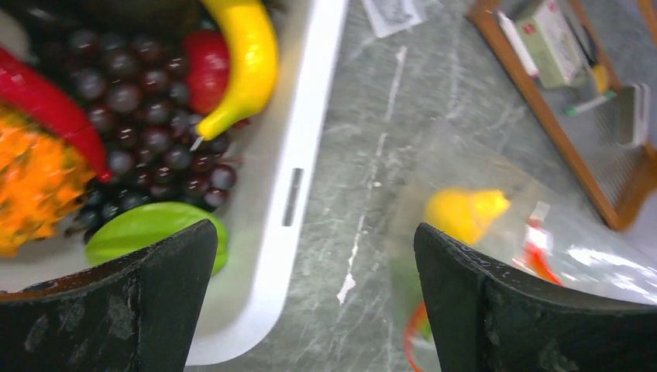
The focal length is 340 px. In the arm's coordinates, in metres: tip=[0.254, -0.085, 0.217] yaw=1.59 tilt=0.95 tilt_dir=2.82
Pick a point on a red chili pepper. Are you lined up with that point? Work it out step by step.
Red chili pepper: at (28, 91)
Where the gripper would land if lowered vertically: (273, 214)
Offset right in the image ≈ -0.131 m
Offset up in the image ≈ 0.069 m
Image right, in the arm's axes = (cos(yaw), sin(yaw)) = (cos(1.59), sin(1.59)) = (-0.019, 1.000)
Image up, in the arm's axes = (-sin(yaw), cos(yaw)) = (-1.000, -0.019)
Move = offset right × image right + offset up × image up = -0.131 × (-0.019, 1.000) + 0.069 × (-1.000, -0.019) = (-0.067, -0.132) m
Goal = tip + move = (0.254, -0.085) + (-0.067, -0.132) = (0.187, -0.217) m
Length of the move = √((-0.067)² + (-0.132)²) = 0.148 m
Lined up (within 0.02 m)? 0.148 ≥ 0.02, so no
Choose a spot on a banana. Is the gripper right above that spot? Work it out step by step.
Banana: at (240, 15)
Where the gripper would land if lowered vertically: (273, 214)
Offset right in the image ≈ -0.014 m
Offset up in the image ≈ 0.138 m
Image right, in the arm's axes = (cos(yaw), sin(yaw)) = (cos(1.59), sin(1.59)) = (-0.019, 1.000)
Image up, in the arm's axes = (-sin(yaw), cos(yaw)) = (-1.000, -0.019)
Move = offset right × image right + offset up × image up = -0.014 × (-0.019, 1.000) + 0.138 × (-1.000, -0.019) = (-0.138, -0.017) m
Goal = tip + move = (0.254, -0.085) + (-0.138, -0.017) = (0.116, -0.102) m
Length of the move = √((-0.138)² + (-0.017)²) = 0.139 m
Lined up (within 0.02 m)? 0.139 ≥ 0.02, so no
